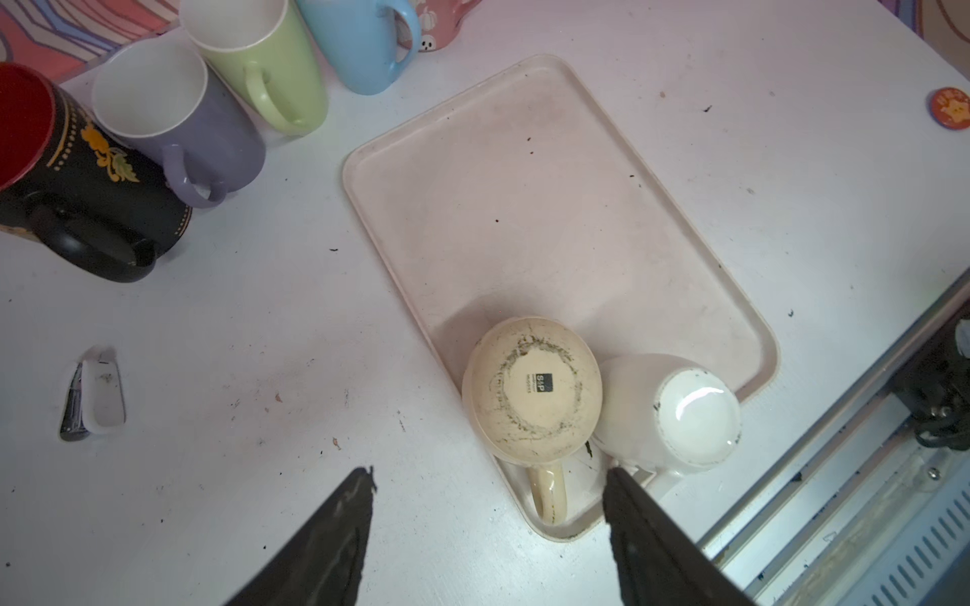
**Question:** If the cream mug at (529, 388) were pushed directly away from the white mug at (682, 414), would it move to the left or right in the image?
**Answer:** left

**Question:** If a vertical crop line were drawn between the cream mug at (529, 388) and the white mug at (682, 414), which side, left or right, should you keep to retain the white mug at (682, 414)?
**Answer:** right

